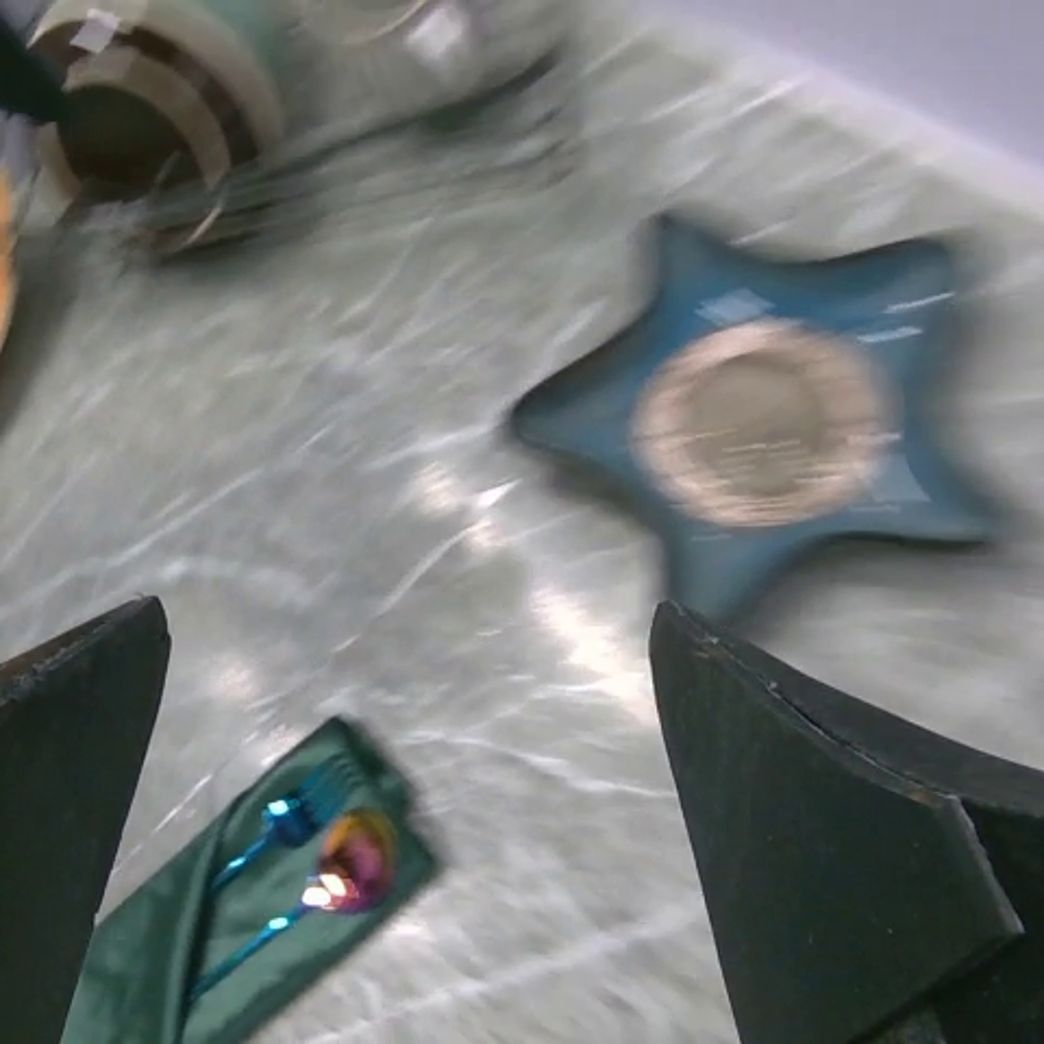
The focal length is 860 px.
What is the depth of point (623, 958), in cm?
35.1
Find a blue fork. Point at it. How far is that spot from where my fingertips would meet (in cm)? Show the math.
Where the fingertips would meet: pixel (402, 624), depth ≈ 14.9 cm
Blue fork: pixel (294, 816), depth ≈ 40.0 cm
Ahead = object depth - fingertip depth = 40.0 - 14.9 = 25.1 cm
Right of the fingertips ≈ -6.0 cm
Down from the fingertips ≈ 12.2 cm
Distance = sqrt(ahead^2 + right^2 + down^2) = sqrt(25.1^2 + (-6.0)^2 + 12.2^2) = 28.5 cm
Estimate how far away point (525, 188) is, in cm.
51.2
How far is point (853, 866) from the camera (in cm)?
7.7
